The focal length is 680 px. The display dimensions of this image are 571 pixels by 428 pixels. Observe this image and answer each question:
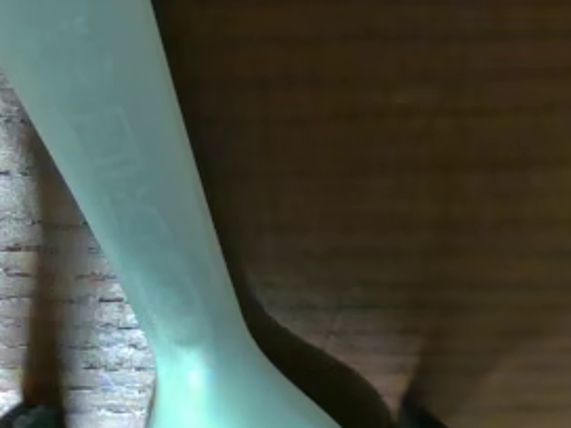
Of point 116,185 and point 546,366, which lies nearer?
point 116,185

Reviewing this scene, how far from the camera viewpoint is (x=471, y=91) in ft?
0.240

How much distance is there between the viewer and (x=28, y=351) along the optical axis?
3.40 inches

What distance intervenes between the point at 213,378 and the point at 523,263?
0.040 m

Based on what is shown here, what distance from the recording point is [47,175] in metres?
0.074

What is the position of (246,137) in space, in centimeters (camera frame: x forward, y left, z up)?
(7.4, 0.4, 0.8)

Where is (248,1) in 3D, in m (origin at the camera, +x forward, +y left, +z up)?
(0.067, 0.004, 0.021)

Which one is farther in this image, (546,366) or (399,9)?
(546,366)

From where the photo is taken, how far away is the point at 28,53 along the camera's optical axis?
6.4 cm

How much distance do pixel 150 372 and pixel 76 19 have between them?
48 mm

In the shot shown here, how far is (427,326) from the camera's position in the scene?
3.48 inches

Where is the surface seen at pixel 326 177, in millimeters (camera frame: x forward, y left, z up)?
(77, -4, 4)

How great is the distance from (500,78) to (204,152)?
0.104 feet

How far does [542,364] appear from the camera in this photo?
0.304 ft

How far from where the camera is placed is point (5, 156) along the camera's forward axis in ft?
0.239

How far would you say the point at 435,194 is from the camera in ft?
0.259

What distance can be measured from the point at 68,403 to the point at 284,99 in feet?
0.170

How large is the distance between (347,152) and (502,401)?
44mm

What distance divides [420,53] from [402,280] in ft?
0.092

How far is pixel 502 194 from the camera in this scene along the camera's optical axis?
79mm
